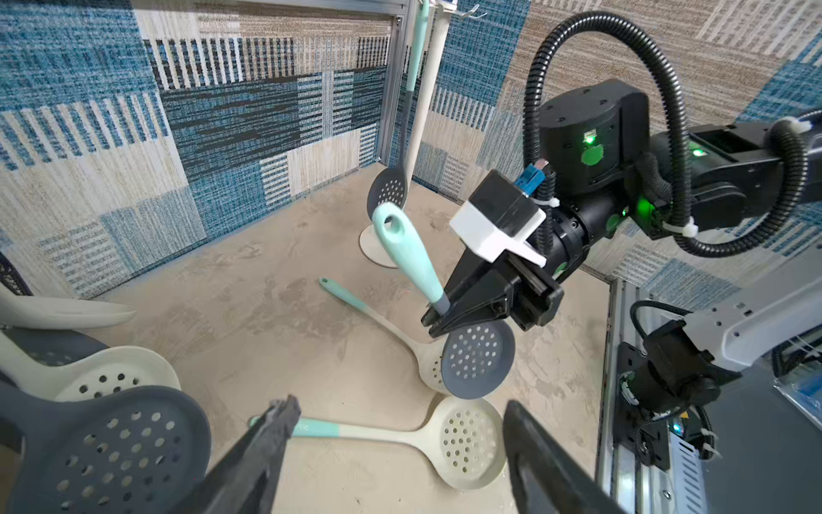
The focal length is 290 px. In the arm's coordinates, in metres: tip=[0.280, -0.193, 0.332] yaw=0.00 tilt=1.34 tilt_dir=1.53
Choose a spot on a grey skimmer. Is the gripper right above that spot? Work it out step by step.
Grey skimmer: at (478, 357)
Where the gripper would land: below the picture
Gap right in the picture: about 0.116 m
Gap up in the picture: about 0.127 m
Picture right, in the arm's axes = (cos(yaw), sin(yaw)) = (cos(0.00), sin(0.00)) = (1.000, 0.000)
Picture up, in the arm's axes = (-sin(yaw), cos(yaw)) = (0.000, 1.000)
Move = gap right * picture right + gap up * picture up = 0.116 * (1.000, 0.000) + 0.127 * (0.000, 1.000) = (0.116, 0.127) m
Goal = tip + move = (0.280, -0.193) + (0.116, 0.127) = (0.396, -0.066) m
Length of the move = sqrt(0.116^2 + 0.127^2) = 0.172 m
Lined up (within 0.02 m)? 0.172 >= 0.02, so no
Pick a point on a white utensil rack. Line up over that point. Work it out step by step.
White utensil rack: at (424, 88)
Where the gripper would land: below the picture
Gap right in the picture: about 0.044 m
Gap up in the picture: about 0.434 m
Picture right, in the arm's axes = (cos(yaw), sin(yaw)) = (cos(0.00), sin(0.00)) = (1.000, 0.000)
Picture up, in the arm's axes = (-sin(yaw), cos(yaw)) = (0.000, 1.000)
Move = gap right * picture right + gap up * picture up = 0.044 * (1.000, 0.000) + 0.434 * (0.000, 1.000) = (0.044, 0.434) m
Goal = tip + move = (0.280, -0.193) + (0.044, 0.434) = (0.324, 0.241) m
Length of the move = sqrt(0.044^2 + 0.434^2) = 0.436 m
Lined up to begin with (within 0.02 m)? 0.436 >= 0.02, so no
